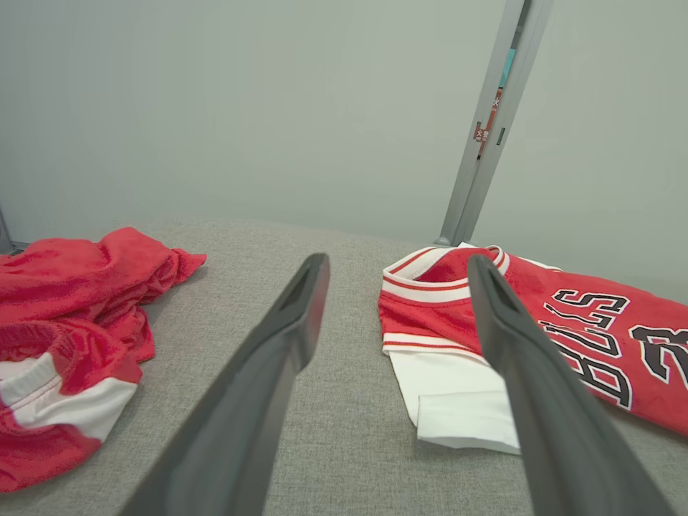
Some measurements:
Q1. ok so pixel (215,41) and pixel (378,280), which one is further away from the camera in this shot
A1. pixel (215,41)

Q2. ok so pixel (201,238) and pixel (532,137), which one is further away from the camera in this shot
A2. pixel (532,137)

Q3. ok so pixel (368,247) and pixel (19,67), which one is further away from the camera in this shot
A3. pixel (19,67)

